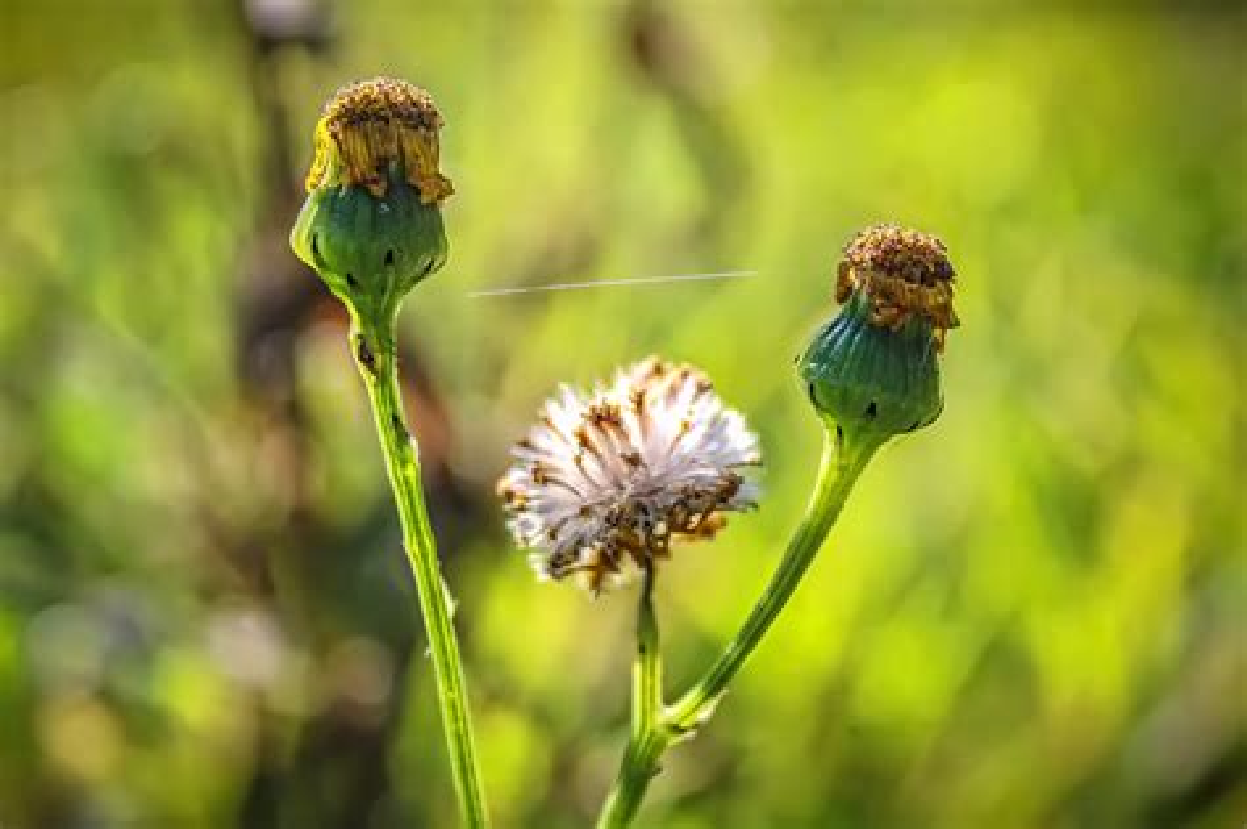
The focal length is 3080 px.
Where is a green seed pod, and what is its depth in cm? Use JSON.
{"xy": [374, 196], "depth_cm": 15.0}
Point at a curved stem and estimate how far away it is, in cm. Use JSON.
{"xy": [785, 577], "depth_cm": 14.7}
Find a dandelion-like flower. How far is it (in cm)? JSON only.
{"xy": [627, 475], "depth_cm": 15.7}
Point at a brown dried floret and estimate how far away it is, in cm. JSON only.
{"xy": [380, 140], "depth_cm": 14.9}
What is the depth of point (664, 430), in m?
0.16
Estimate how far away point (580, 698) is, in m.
0.24
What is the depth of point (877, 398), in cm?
15.1
